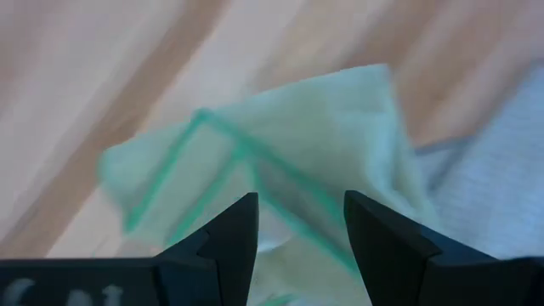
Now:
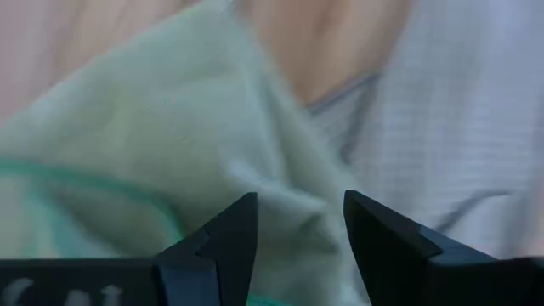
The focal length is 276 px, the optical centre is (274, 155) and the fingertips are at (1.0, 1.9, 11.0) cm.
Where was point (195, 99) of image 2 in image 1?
[351, 121]
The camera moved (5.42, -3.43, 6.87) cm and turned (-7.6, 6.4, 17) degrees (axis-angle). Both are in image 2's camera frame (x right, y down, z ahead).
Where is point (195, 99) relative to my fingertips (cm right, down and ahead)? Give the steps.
In image 1: (351, 121)
Lens distortion: small
Corrected for the turn = (351, 121) rotated by (7.6, -6.4, -17) degrees = (302, 68)
Disparity in x = 302 − 195 = 107 px
Pixels from centre = 302 − 274 = 28 px
Depth = (focal length × move right − pixels from centre × move ahead) ÷ disparity = (276 × 5.42 − 28 × 6.87) ÷ 107 = (1495.92 − 192.36) ÷ 107 = 1303.56 ÷ 107 = 12.2 cm
Right of the camera = (x − centre x) × depth ÷ focal length = (195 − 274) × 12.2 ÷ 276 = -3.5 cm
Down from the camera = (y − centre y) × depth ÷ focal length = (99 − 155) × 12.2 ÷ 276 = -2.5 cm
Offset = (right, down, depth) − fingertips = (-3.5, -2.5, 12.2) − (1.0, 1.9, 11.0) = (-4.5, -4.4, 1.2) cm
Between the fingers? no
